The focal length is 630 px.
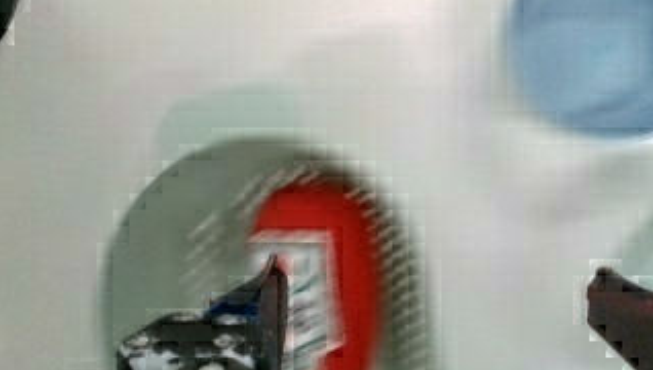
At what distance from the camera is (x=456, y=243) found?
14.70 inches

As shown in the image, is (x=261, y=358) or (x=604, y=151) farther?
(x=604, y=151)

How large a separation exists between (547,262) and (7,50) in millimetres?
339

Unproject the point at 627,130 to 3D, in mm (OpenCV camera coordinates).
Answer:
(168, -31, 359)

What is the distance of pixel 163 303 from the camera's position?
32.6cm

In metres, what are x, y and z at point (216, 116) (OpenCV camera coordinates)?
(-0.062, -0.039, 0.355)

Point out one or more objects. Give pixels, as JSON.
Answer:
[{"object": "ketchup", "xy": [350, 278]}]

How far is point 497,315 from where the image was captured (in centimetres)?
37.8

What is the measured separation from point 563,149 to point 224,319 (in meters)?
0.304

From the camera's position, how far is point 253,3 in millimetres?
354

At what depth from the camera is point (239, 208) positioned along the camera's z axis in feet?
1.128

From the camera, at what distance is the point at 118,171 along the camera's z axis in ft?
1.182

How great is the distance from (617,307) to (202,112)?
254 mm

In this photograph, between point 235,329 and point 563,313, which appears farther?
point 563,313

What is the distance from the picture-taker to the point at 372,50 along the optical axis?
361 mm

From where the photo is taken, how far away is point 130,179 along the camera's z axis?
1.180ft

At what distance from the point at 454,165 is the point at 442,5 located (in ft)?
0.305
